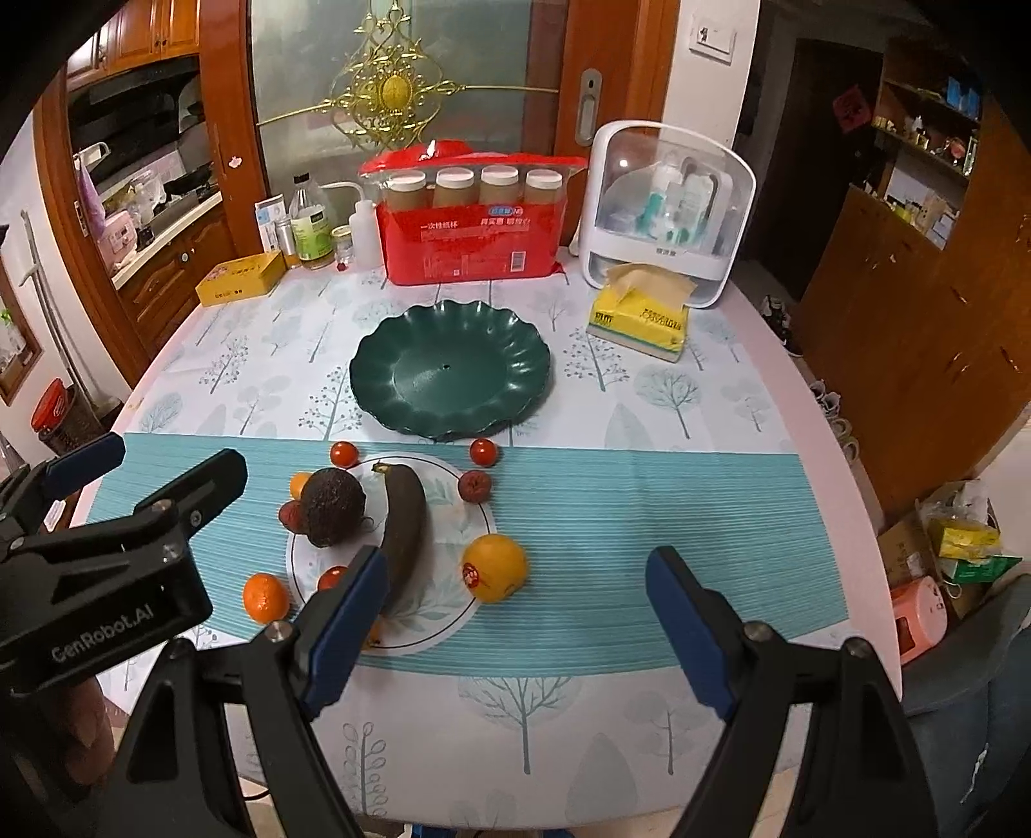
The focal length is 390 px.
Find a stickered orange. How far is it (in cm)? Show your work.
Pixel: (495, 568)
Edge pixels: (466, 587), (521, 546)
Size in the image = sqrt((521 - 466)^2 + (587 - 546)^2) = 69 px
True size ≈ 5.4 cm
Depth = focal length * true size / size in the image = 390 * 5.4 / 69 = 30.5 cm
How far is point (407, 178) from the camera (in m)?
0.451
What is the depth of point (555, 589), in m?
0.324
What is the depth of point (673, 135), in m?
0.434
